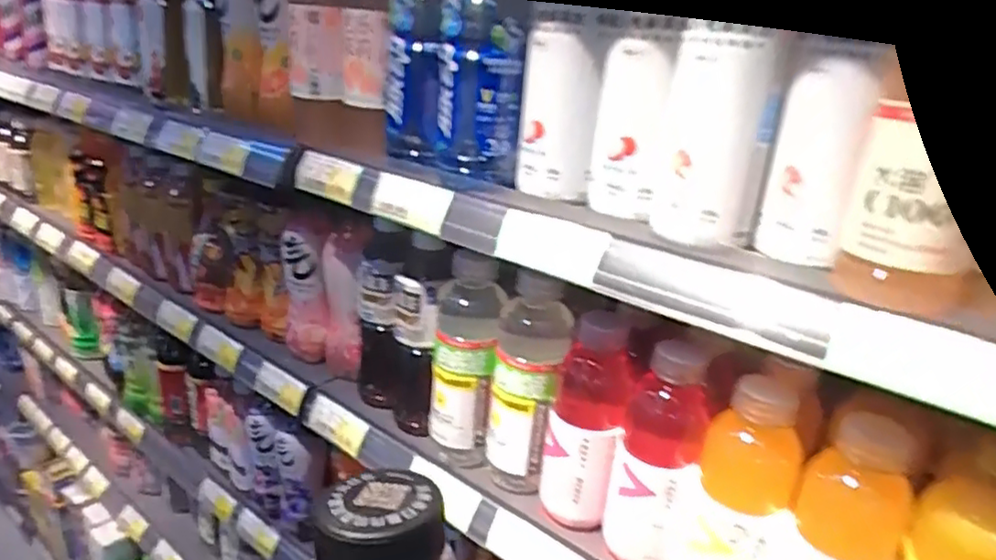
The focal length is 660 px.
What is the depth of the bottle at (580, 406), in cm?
56.5
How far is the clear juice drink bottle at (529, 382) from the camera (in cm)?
60.6
